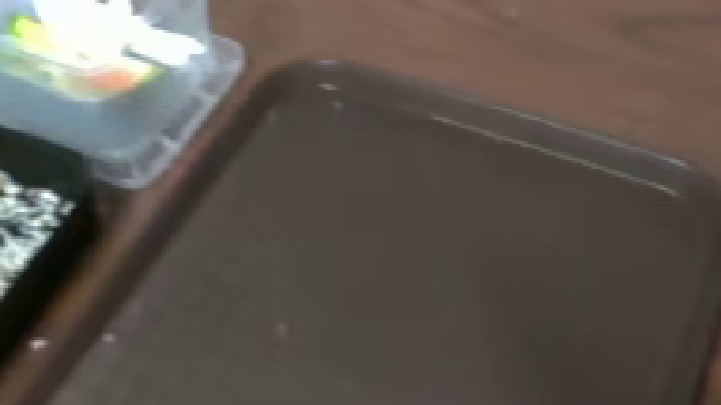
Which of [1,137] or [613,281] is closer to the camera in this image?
[613,281]

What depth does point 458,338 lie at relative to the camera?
466 millimetres

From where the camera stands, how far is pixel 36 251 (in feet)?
1.53

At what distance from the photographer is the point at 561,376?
0.45 m

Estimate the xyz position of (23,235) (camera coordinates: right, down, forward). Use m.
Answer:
(-0.206, 0.020, 0.518)

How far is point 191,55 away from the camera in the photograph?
1.848 feet

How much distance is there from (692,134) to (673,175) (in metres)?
0.05

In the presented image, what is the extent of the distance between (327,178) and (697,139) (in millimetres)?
218

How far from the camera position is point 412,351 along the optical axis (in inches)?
18.16

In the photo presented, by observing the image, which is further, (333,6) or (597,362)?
(333,6)

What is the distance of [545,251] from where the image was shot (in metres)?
0.50

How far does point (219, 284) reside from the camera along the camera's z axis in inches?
19.39

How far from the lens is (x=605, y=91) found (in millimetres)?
574

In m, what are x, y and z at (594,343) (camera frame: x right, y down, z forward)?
(0.115, 0.071, 0.461)

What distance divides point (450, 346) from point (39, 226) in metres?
0.26

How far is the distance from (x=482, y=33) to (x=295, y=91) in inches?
5.31

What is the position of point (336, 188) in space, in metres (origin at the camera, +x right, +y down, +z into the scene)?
(-0.016, -0.008, 0.531)

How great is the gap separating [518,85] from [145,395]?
304 millimetres

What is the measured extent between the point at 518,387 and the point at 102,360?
0.22 meters

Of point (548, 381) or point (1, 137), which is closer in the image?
point (548, 381)

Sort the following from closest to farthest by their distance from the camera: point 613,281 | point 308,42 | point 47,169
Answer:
point 613,281, point 47,169, point 308,42

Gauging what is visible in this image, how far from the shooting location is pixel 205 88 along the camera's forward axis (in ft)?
1.93

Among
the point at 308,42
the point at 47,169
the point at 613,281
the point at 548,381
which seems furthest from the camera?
the point at 308,42
